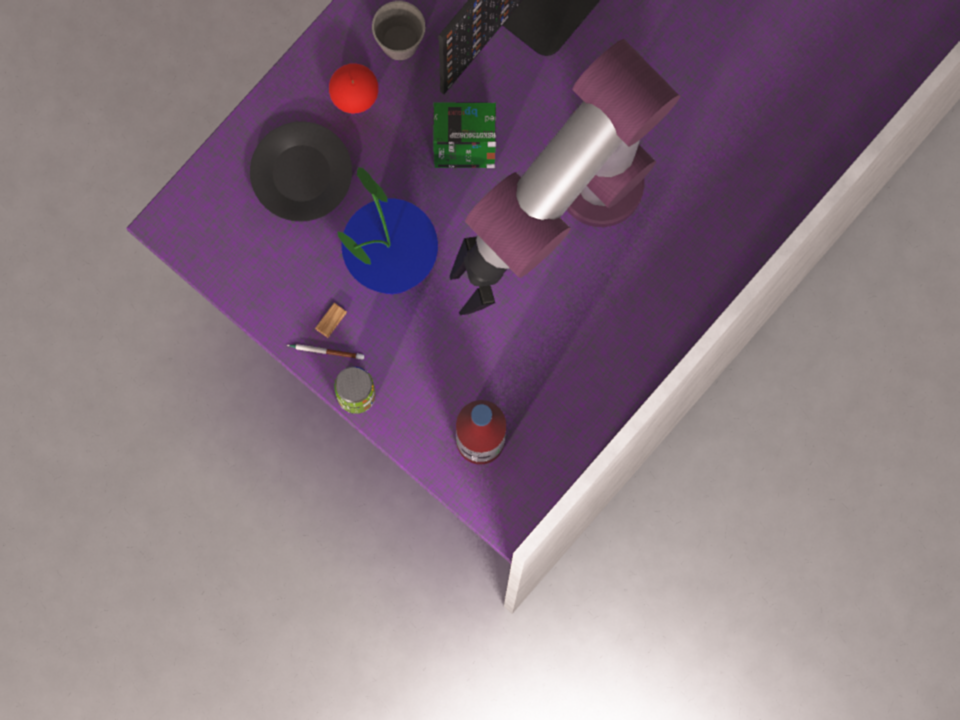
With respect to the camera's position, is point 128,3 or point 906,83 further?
point 128,3

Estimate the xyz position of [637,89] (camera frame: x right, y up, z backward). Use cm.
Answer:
(21.9, 37.6, -424.5)

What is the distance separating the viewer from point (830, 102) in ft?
16.040

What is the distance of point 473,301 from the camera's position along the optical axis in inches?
179.14

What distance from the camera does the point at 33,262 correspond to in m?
5.618

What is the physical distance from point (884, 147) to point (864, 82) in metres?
0.338

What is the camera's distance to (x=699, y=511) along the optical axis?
5.554 m

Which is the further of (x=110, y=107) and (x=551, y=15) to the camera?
(x=110, y=107)

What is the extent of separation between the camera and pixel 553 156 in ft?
14.134

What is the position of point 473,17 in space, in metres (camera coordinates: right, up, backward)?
(-0.010, 0.509, -4.539)

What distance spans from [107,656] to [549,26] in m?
1.459

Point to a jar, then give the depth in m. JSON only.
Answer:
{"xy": [355, 390], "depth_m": 4.695}

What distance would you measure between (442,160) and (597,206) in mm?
255

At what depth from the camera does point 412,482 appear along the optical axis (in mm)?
5559

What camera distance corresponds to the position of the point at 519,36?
4893 mm

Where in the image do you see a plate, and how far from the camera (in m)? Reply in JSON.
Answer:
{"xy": [300, 171], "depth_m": 4.862}

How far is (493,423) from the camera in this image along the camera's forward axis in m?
4.573

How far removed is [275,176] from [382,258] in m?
0.269
